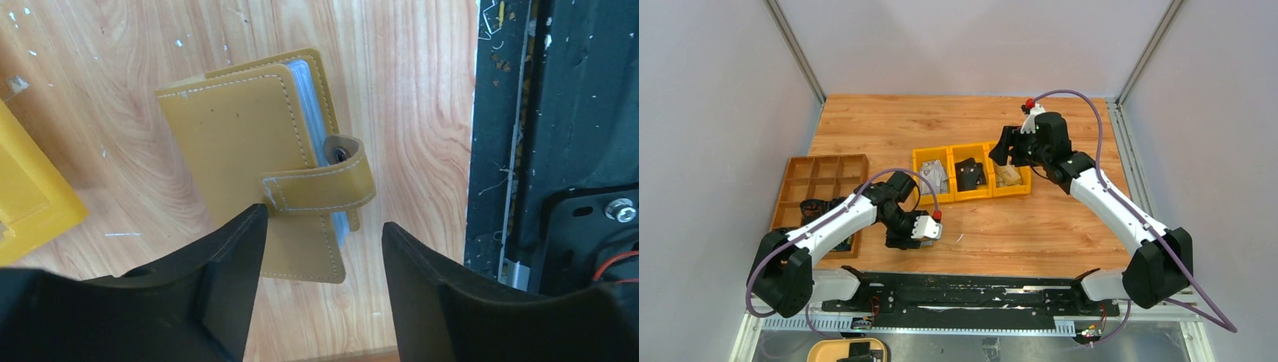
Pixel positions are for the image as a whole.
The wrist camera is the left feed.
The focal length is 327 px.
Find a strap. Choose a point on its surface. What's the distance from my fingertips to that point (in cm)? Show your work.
Where the fingertips would meet: pixel (324, 224), depth: about 14.9 cm
Strap: pixel (321, 188), depth: about 12.9 cm
Forward = object depth - fingertip depth = 12.9 - 14.9 = -2.0 cm
Right of the fingertips: about -0.1 cm
Down from the fingertips: about -1.7 cm
Distance = sqrt(forward^2 + right^2 + down^2) = sqrt((-2.0)^2 + (-0.1)^2 + (-1.7)^2) = 2.6 cm
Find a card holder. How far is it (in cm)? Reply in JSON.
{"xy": [248, 151], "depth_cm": 13.3}
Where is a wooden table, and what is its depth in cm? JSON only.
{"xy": [90, 166], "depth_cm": 18.0}
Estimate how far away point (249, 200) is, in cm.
14.8
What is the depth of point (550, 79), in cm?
16.0
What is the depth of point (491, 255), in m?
0.23
